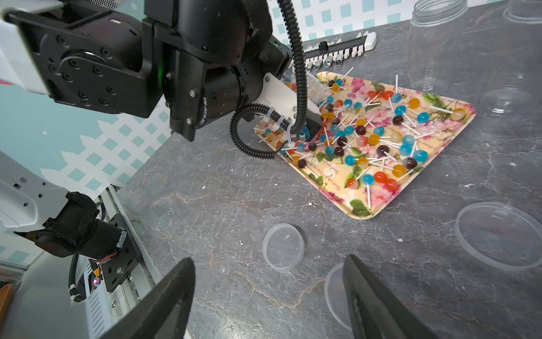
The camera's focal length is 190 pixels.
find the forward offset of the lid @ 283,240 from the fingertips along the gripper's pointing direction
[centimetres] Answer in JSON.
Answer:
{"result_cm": 12.8}
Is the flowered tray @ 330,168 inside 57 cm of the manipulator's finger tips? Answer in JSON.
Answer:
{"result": true}
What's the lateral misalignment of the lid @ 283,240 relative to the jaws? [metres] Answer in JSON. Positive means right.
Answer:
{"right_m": 0.021}
